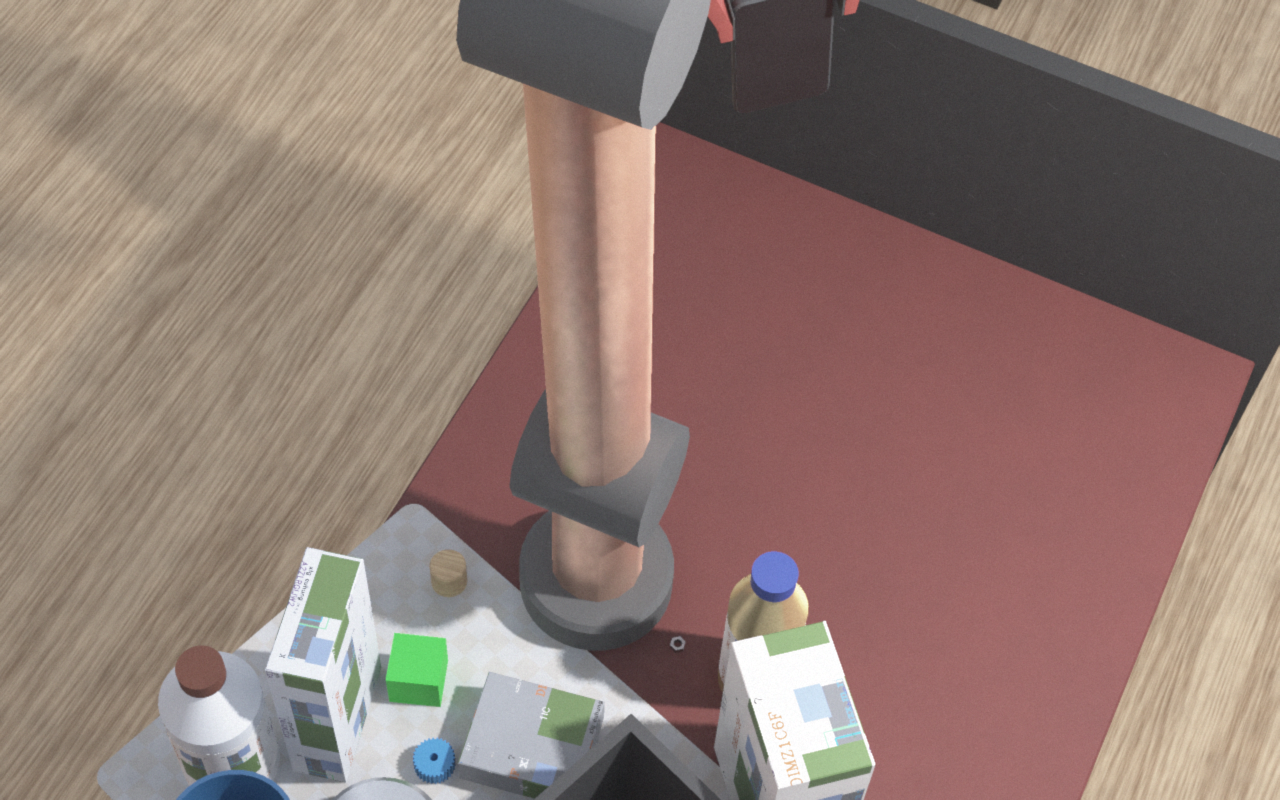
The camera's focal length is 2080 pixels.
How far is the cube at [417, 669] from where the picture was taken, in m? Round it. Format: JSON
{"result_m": 1.4}

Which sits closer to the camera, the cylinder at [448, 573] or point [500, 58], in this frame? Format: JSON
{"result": "point [500, 58]"}

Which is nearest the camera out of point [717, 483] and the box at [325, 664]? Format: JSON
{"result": "box at [325, 664]"}

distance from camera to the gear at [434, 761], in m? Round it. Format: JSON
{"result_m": 1.4}

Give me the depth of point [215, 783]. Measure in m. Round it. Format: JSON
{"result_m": 1.3}

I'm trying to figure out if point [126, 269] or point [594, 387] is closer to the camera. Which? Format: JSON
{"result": "point [594, 387]"}

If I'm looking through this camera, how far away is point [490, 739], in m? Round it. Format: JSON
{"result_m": 1.4}

